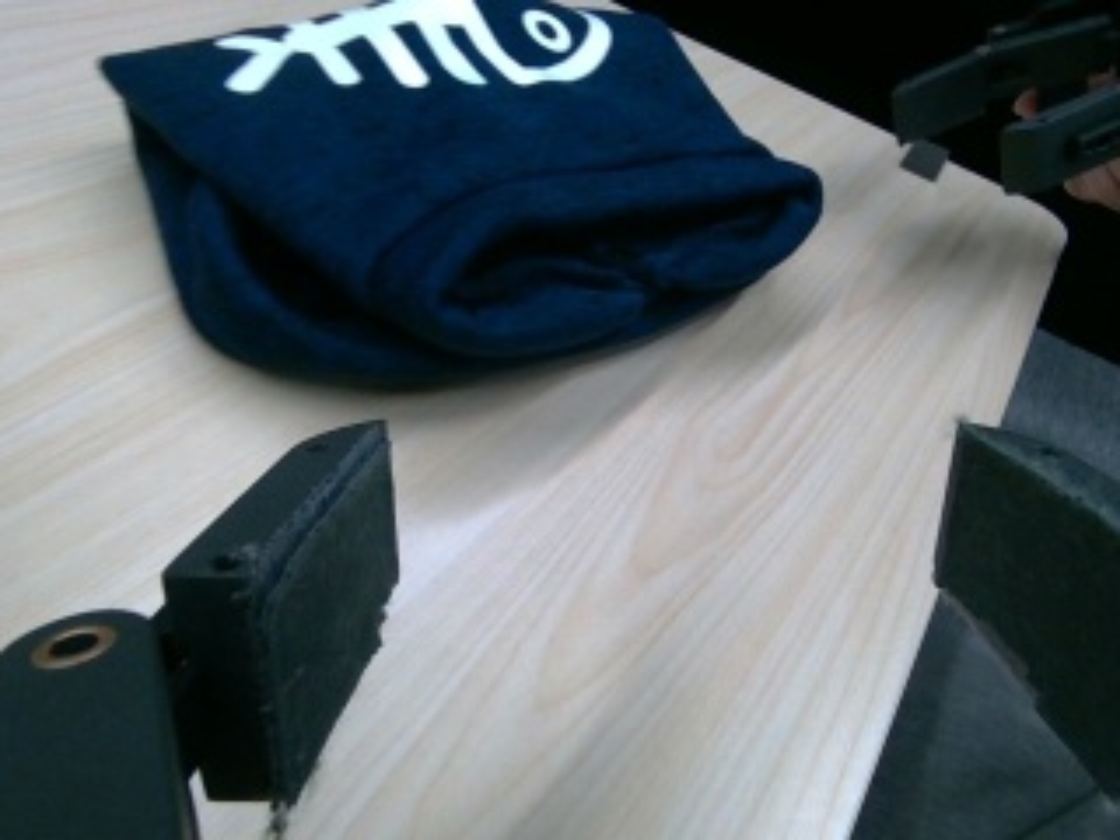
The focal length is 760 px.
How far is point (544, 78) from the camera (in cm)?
26.9
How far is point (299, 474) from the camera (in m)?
0.080
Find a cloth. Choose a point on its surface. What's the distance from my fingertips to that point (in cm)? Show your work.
Where the fingertips would meet: pixel (667, 470), depth: about 11.4 cm
Cloth: pixel (456, 194), depth: about 21.2 cm
Ahead = object depth - fingertip depth = 21.2 - 11.4 = 9.8 cm
Right of the fingertips: about -5.0 cm
Down from the fingertips: about -7.1 cm
Total distance = sqrt(ahead^2 + right^2 + down^2) = sqrt(9.8^2 + (-5.0)^2 + (-7.1)^2) = 13.1 cm
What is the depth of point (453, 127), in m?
0.232
